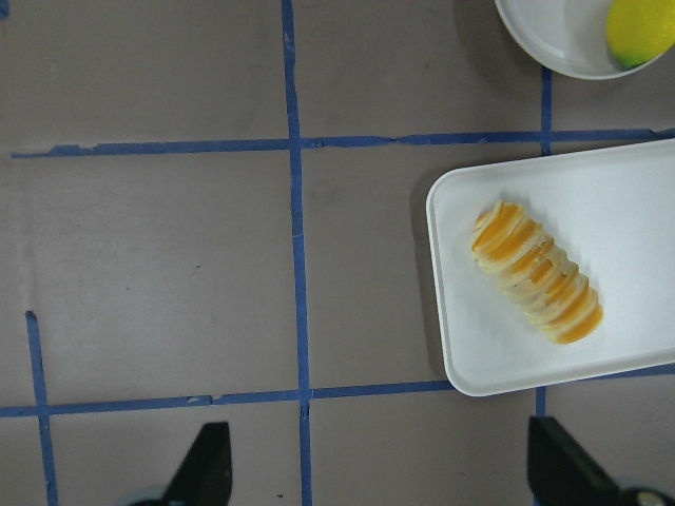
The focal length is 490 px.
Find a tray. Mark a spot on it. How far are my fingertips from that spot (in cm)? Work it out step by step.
Where the fingertips would meet: at (375, 429), depth ~ 16.0 cm
Tray: at (603, 200), depth ~ 47.5 cm
Ahead = object depth - fingertip depth = 47.5 - 16.0 = 31.5 cm
Right of the fingertips ~ 24.4 cm
Down from the fingertips ~ -10.8 cm
Total distance = sqrt(ahead**2 + right**2 + down**2) = sqrt(31.5**2 + 24.4**2 + (-10.8)**2) = 41.3 cm
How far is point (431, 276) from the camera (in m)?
0.473
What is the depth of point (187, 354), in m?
0.464
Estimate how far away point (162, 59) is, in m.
0.430
